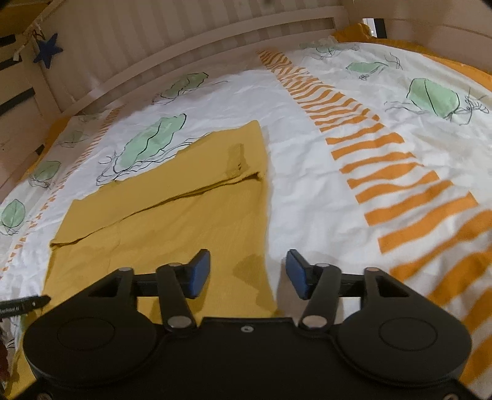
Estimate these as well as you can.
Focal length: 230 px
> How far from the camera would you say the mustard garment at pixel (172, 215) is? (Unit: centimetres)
It's 26.4 cm away.
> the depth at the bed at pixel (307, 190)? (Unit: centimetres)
Its depth is about 22.6 cm.
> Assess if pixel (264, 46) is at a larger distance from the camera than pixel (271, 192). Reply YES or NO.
YES
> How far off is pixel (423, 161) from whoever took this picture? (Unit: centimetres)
19.9 cm.
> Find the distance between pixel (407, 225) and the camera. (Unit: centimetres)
I'd say 14.8 cm.
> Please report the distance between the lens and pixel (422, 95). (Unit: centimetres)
Around 30.9 cm.
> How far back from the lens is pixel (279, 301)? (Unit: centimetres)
Estimated at 14.5 cm.
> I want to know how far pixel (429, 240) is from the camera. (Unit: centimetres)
Around 12.6 cm.
